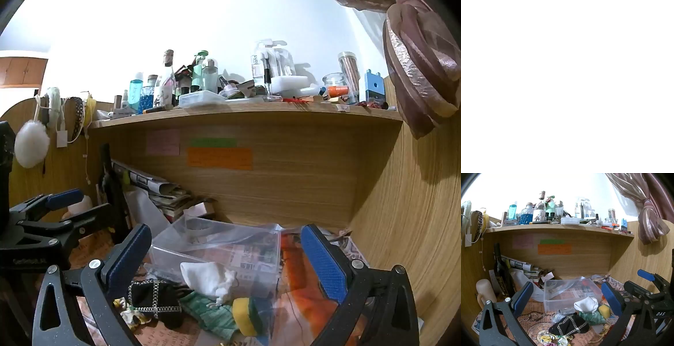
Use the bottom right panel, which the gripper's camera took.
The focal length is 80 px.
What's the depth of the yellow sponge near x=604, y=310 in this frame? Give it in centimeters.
21.7cm.
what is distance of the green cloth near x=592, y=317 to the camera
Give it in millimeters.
216mm.
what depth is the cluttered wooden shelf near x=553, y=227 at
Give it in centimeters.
25.6cm.
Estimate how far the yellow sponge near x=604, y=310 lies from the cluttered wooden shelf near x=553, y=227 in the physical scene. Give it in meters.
0.333m.
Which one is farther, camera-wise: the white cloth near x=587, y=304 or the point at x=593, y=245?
The point at x=593, y=245.
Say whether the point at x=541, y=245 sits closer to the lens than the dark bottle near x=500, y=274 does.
No.
